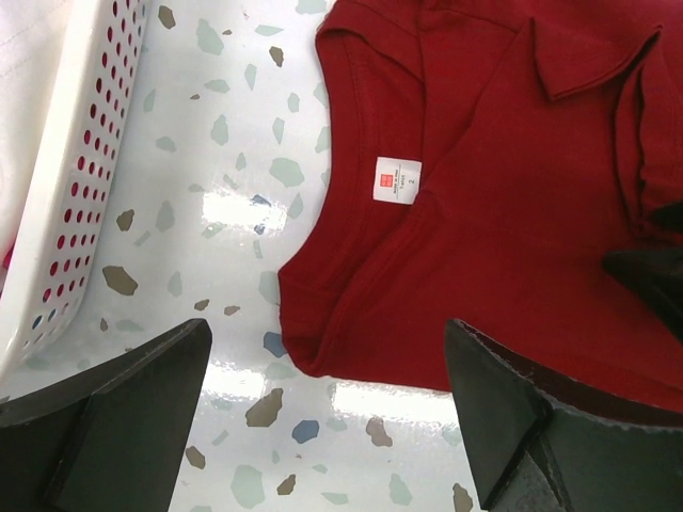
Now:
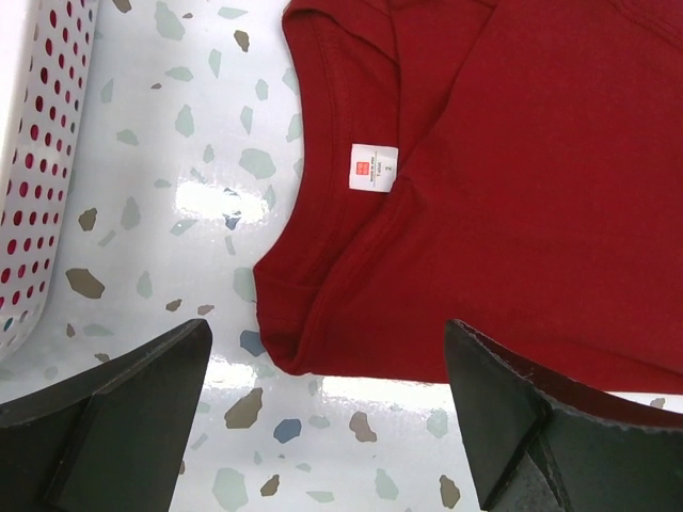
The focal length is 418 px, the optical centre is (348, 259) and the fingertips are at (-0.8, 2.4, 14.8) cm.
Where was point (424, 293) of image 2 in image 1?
[442, 303]
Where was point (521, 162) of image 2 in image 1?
[541, 180]
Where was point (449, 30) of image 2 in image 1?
[474, 52]
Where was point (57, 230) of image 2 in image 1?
[97, 229]
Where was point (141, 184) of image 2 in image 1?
[177, 188]
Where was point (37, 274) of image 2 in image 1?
[79, 270]
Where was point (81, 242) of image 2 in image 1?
[118, 241]
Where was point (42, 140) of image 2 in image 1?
[92, 144]
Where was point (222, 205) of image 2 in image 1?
[252, 210]
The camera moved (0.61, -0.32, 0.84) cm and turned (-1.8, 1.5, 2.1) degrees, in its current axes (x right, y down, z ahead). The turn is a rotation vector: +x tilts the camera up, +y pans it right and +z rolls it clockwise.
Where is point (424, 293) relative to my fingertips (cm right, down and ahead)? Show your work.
Same point in image 1: (442, 303)
Lens distortion: small
Corrected for the turn = (442, 303) rotated by (1.8, -1.5, -2.1) degrees = (432, 286)
Shift in x = 432 - 424 = 8 px, too small to triangulate
Estimated depth ~ 22.8 cm
Right of the camera = (x - centre x) * depth / focal length = (424 - 348) * 22.8 / 418 = 4.1 cm
Down from the camera = (y - centre y) * depth / focal length = (293 - 259) * 22.8 / 418 = 1.9 cm
Offset = (right, down, depth) - fingertips = (4.1, 1.9, 22.8) - (-0.8, 2.4, 14.8) = (4.9, -0.5, 8.0) cm
Is that point where the fingertips would close? no
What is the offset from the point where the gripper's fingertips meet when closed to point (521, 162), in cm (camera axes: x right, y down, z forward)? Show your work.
Same point in image 1: (541, 180)
Lens distortion: small
Corrected for the turn = (541, 180) rotated by (1.8, -1.5, -2.1) degrees = (526, 161)
Shift in x = 526 - 521 = 5 px, too small to triangulate
Estimated depth ~ 23.4 cm
Right of the camera = (x - centre x) * depth / focal length = (521 - 348) * 23.4 / 418 = 9.7 cm
Down from the camera = (y - centre y) * depth / focal length = (162 - 259) * 23.4 / 418 = -5.4 cm
Offset = (right, down, depth) - fingertips = (9.7, -5.4, 23.4) - (-0.8, 2.4, 14.8) = (10.5, -7.8, 8.6) cm
Is that point where the fingertips would close? no
